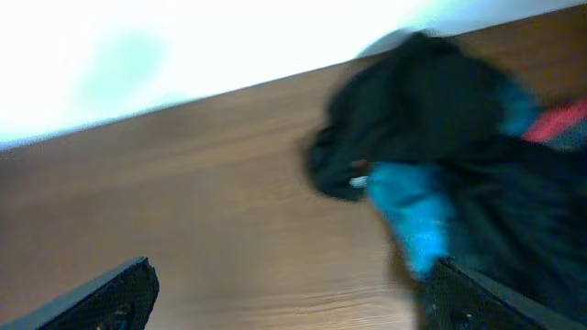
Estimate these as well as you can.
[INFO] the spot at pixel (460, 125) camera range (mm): 392
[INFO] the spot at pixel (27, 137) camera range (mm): 642
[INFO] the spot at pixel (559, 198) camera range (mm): 356
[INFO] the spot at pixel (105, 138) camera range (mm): 606
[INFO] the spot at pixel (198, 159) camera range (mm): 558
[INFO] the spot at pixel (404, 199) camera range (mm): 422
